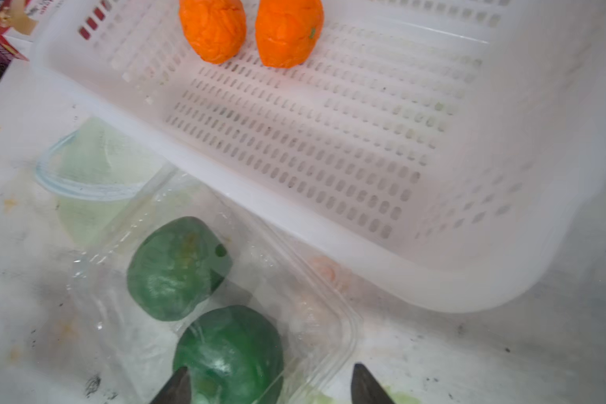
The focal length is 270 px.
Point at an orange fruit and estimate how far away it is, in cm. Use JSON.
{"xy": [211, 12], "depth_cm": 25.7}
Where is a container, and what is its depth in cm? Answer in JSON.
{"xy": [274, 285], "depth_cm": 22.2}
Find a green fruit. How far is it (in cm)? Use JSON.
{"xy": [229, 348], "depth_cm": 16.4}
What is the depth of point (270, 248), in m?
0.232
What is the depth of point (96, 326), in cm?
25.2
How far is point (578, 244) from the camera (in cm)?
18.1
